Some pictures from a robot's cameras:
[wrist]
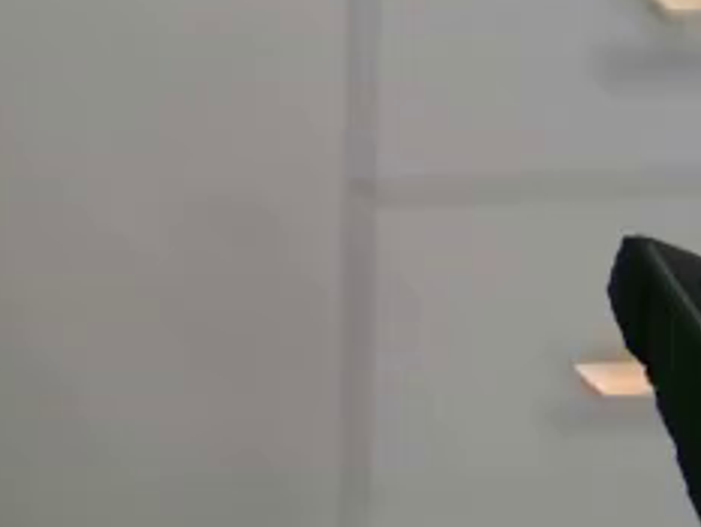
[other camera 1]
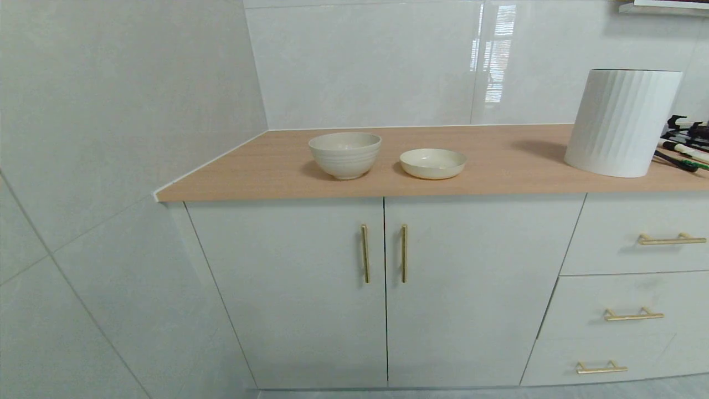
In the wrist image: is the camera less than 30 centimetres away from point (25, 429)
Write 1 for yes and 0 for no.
0
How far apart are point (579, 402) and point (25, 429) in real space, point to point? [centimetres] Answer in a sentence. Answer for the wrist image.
It comes to 37.5 centimetres.
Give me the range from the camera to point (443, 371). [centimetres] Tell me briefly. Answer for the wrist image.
Around 66.0 centimetres.
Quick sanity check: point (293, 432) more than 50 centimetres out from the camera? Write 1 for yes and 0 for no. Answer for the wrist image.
1
